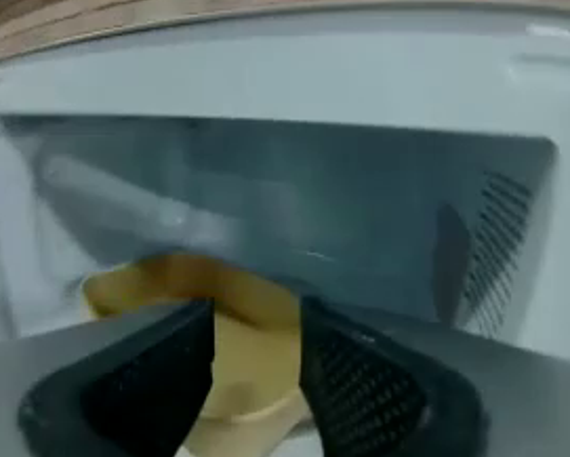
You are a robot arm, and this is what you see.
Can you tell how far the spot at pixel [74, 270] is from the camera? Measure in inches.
10 inches
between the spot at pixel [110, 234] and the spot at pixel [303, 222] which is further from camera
the spot at pixel [303, 222]
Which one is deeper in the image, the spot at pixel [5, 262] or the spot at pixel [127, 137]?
the spot at pixel [127, 137]
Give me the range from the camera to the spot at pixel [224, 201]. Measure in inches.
15 inches
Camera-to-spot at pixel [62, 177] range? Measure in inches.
8 inches
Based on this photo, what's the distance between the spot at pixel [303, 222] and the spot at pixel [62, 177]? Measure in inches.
10 inches
